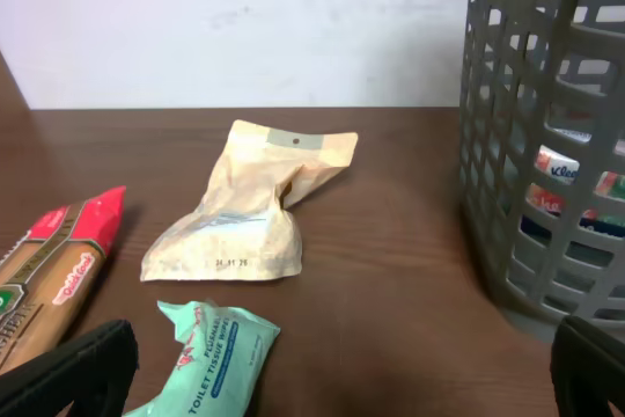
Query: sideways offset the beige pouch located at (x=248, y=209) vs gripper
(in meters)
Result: 0.059 meters to the left
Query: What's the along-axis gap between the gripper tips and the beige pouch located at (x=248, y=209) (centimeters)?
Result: Approx. 23.1 centimeters
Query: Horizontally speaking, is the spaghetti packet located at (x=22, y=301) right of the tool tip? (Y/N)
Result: N
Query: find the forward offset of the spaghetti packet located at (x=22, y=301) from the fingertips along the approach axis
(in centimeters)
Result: Approx. 13.5 centimeters
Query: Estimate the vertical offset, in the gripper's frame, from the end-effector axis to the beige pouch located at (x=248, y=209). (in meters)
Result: 0.075 meters down
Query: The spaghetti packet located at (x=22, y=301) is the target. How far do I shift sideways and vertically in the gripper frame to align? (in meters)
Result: 0.205 meters to the left, then 0.102 meters down
